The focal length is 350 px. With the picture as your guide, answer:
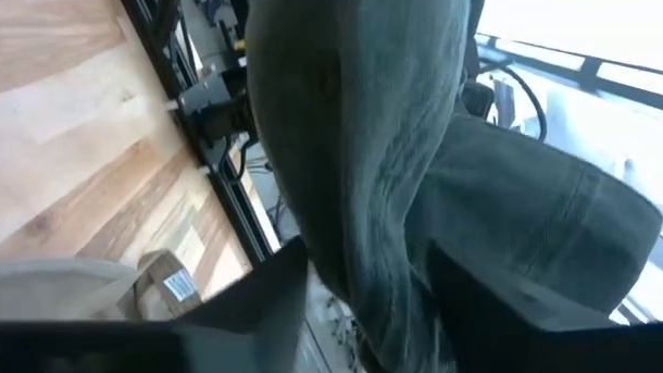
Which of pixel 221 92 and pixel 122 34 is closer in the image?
pixel 122 34

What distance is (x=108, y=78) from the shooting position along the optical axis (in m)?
0.392

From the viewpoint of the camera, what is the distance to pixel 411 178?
4.04 inches

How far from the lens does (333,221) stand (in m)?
0.092

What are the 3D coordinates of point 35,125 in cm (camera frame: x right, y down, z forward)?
(-24.4, -5.0, 28.9)

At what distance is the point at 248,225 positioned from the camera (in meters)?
0.657

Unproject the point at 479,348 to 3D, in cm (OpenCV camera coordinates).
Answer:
(3.2, 3.5, 7.5)

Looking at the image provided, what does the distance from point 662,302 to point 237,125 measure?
146.97 inches

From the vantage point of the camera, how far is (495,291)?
2.69 inches

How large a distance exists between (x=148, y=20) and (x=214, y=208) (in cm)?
28.4

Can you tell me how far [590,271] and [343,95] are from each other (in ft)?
0.441

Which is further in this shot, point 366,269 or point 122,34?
point 122,34

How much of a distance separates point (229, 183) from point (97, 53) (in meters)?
0.284

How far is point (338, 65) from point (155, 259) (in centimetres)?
31.5

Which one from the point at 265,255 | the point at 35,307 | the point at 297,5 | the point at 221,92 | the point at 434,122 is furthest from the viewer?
the point at 265,255

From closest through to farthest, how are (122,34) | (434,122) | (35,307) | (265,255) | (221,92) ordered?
(434,122), (35,307), (122,34), (221,92), (265,255)

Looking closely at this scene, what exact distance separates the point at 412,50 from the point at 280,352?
3.05 inches

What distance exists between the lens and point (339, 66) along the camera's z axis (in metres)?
0.083

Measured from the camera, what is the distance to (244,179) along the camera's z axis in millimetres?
704

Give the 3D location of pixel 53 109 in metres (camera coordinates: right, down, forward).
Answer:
(-0.246, -0.068, 0.311)

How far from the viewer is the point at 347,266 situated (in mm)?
92

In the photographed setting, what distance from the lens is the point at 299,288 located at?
0.086 meters

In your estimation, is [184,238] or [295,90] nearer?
[295,90]
